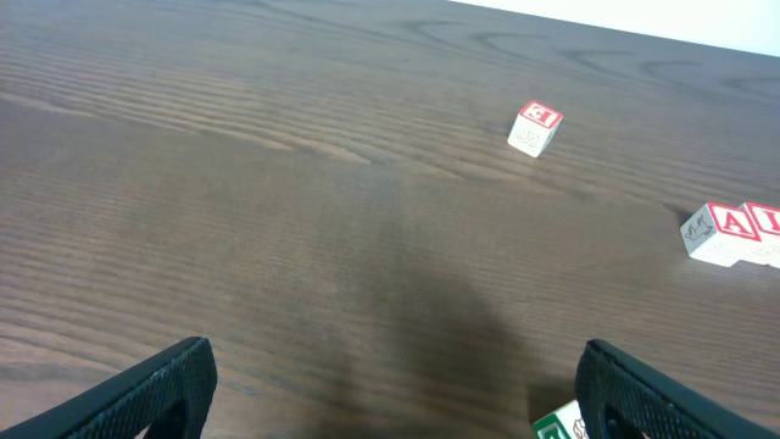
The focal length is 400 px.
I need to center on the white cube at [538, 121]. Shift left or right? Right.
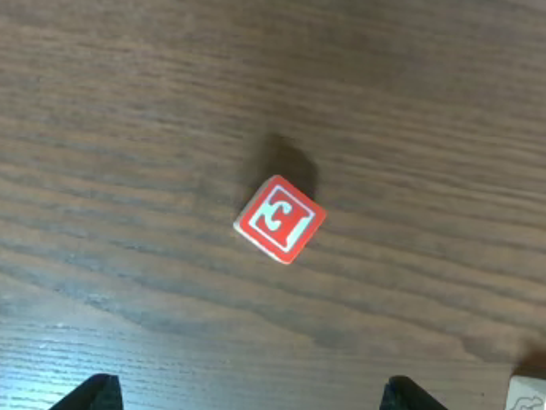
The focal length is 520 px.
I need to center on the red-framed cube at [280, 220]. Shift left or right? Right.
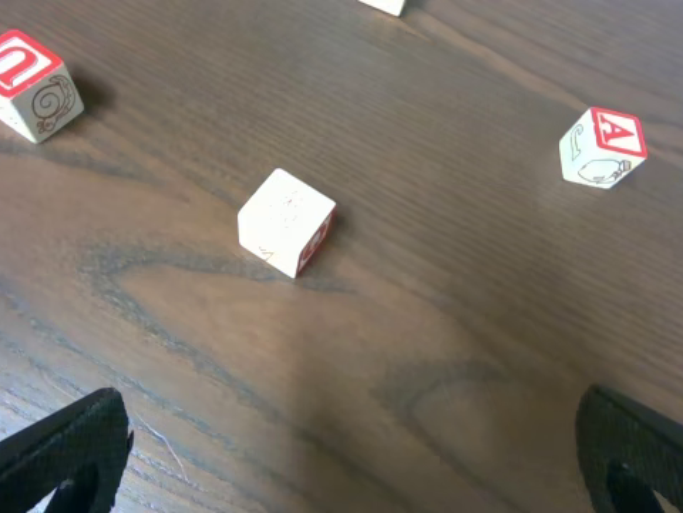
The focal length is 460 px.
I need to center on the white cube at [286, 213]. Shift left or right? Left.
